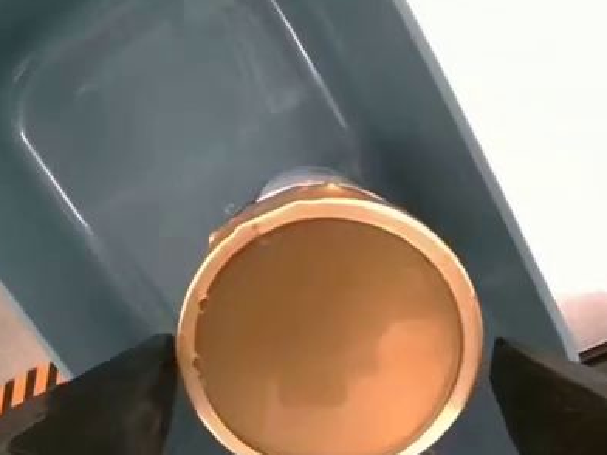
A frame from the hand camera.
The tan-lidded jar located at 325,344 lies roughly 10 millimeters from the fingertips.
